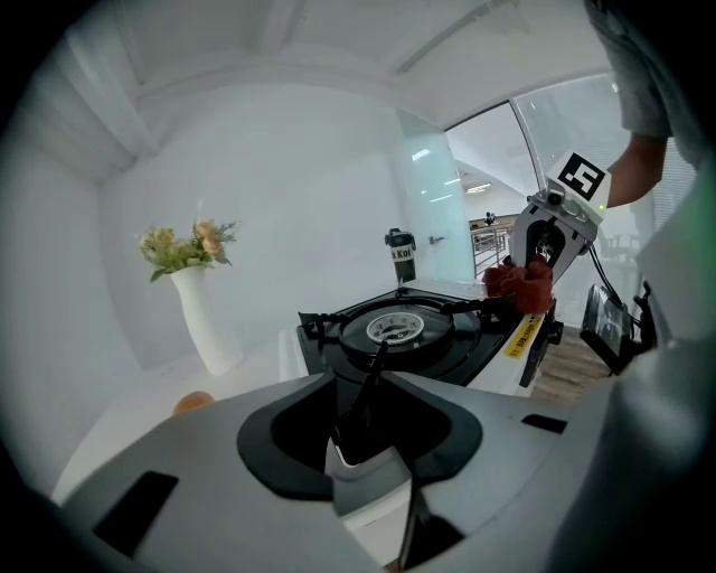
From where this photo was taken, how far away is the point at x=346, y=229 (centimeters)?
111.9 cm
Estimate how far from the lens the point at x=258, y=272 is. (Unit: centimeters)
88.3 cm
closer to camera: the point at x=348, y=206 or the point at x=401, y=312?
the point at x=401, y=312
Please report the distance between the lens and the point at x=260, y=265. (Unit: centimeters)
88.4 cm
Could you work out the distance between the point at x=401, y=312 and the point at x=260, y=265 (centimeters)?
91.6 cm
